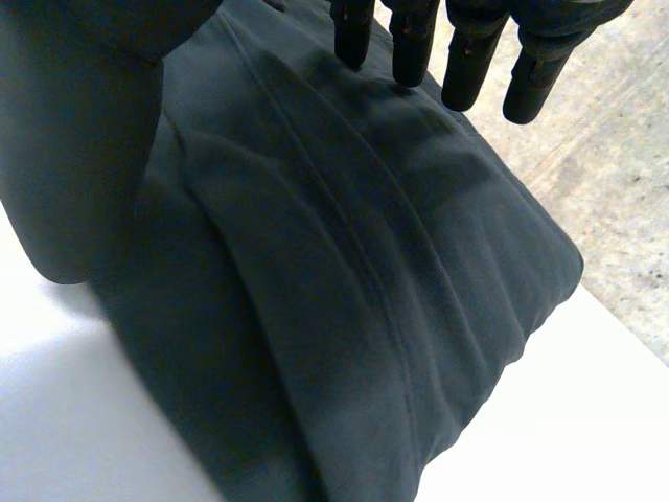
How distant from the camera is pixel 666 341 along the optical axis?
538mm

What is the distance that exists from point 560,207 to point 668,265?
0.15 metres

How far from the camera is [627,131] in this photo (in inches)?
22.40

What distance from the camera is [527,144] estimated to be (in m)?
0.65

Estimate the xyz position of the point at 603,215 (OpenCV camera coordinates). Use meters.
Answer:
(0.391, -0.045, 0.586)

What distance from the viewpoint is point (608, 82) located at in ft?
1.92

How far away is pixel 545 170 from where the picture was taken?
63.6 cm

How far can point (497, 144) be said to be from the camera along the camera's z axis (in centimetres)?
68.3

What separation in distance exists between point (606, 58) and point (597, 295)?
0.34 metres

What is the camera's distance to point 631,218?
0.56 metres

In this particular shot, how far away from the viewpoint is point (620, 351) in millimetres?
410

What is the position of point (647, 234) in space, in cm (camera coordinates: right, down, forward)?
(43.0, -1.7, 55.3)

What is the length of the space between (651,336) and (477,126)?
40.5cm

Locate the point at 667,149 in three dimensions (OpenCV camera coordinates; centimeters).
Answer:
(44.7, -13.1, 54.2)

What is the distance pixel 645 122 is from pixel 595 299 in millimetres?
251

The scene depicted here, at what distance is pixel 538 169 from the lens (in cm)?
64.1
